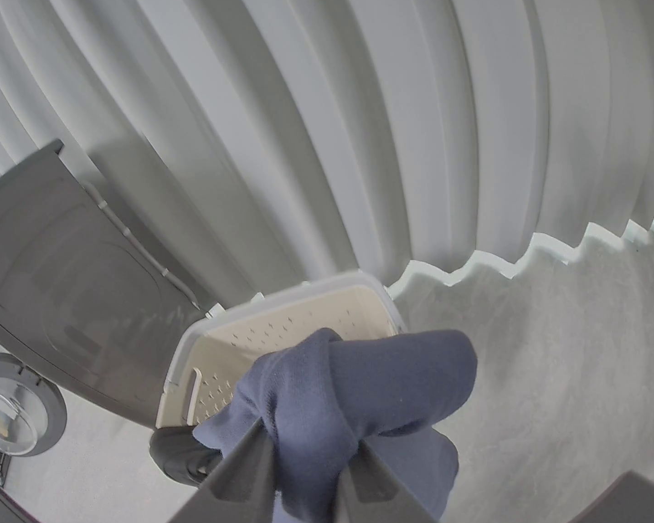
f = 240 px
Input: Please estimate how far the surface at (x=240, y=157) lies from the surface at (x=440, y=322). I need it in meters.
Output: Close to 0.692m.
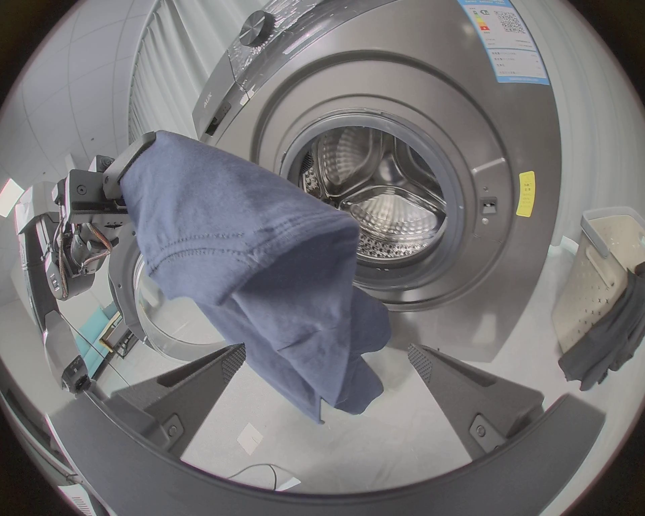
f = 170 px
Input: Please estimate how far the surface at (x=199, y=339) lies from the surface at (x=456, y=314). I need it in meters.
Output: Close to 0.597m.
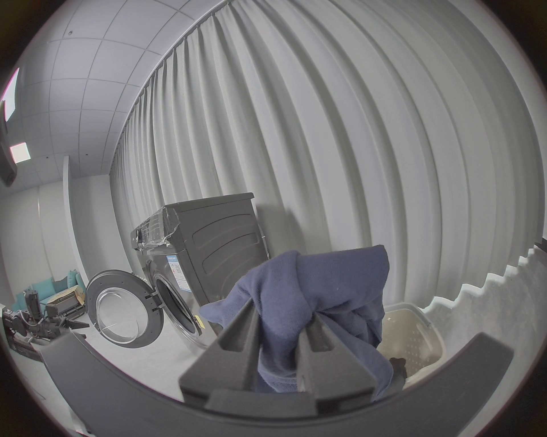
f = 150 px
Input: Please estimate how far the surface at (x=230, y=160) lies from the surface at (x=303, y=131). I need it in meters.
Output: Close to 0.455m.
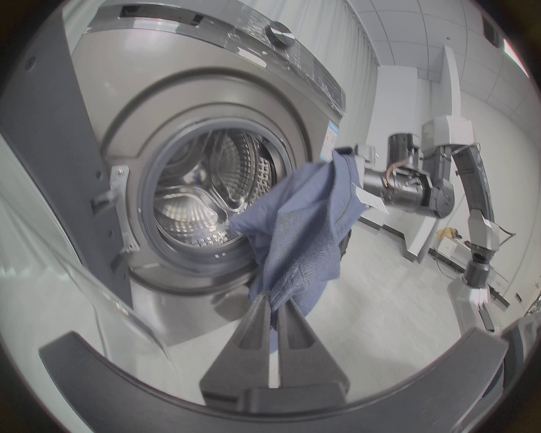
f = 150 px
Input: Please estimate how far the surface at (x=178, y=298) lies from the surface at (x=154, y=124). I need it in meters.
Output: Close to 0.320m.
